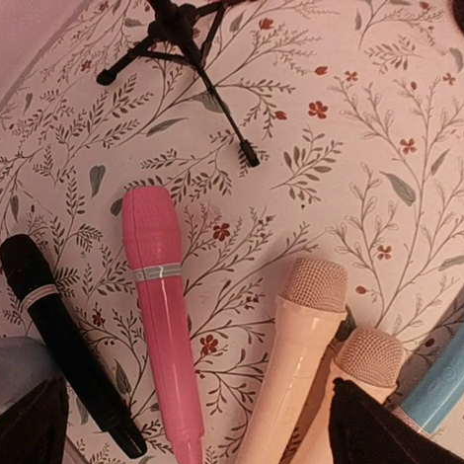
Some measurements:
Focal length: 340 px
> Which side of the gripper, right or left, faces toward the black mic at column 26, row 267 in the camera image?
Left
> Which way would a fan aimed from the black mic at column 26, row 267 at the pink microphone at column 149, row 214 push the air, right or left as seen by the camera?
Right
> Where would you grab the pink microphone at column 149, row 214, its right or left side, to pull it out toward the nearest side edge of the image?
Left
